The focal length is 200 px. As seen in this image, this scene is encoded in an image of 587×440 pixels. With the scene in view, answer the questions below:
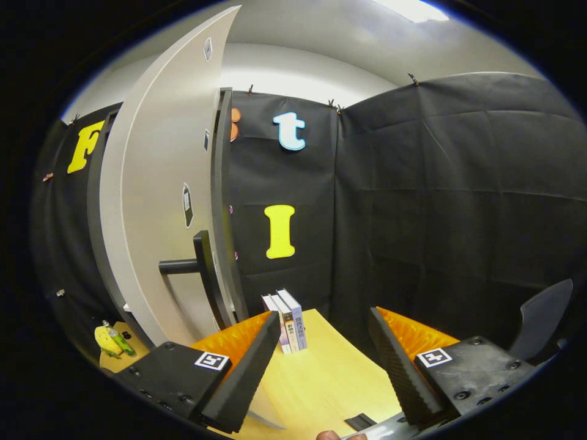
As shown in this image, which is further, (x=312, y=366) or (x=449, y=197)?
(x=449, y=197)

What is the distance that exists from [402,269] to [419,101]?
877mm

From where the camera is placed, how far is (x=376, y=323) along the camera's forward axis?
11.1cm

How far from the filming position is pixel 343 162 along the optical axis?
1.07m

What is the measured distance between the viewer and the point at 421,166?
25.82 inches

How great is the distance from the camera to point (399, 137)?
0.73 m

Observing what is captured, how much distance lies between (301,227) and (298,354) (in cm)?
69.7

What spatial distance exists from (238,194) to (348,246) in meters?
0.66

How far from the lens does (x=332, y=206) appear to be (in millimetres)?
1115

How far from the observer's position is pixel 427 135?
60.3cm

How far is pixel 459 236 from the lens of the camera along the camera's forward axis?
1.754ft

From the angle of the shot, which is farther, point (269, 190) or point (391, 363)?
point (269, 190)

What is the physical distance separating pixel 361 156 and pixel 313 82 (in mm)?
703

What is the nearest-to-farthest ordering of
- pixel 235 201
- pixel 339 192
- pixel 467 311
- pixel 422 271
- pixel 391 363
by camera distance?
1. pixel 391 363
2. pixel 467 311
3. pixel 422 271
4. pixel 235 201
5. pixel 339 192

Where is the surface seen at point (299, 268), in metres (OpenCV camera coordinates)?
(0.030, 0.302, 1.060)

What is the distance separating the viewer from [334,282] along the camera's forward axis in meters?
1.14

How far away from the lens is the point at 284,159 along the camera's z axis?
984 millimetres

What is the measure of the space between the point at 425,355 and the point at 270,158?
39.65 inches

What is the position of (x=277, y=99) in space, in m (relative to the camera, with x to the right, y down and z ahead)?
(-0.118, -0.773, 0.931)

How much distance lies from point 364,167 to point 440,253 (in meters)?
0.60

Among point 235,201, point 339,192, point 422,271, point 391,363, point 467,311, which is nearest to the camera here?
point 391,363

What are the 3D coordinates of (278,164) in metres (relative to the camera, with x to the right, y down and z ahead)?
(-0.082, -0.321, 0.972)

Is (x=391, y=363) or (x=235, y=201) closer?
(x=391, y=363)
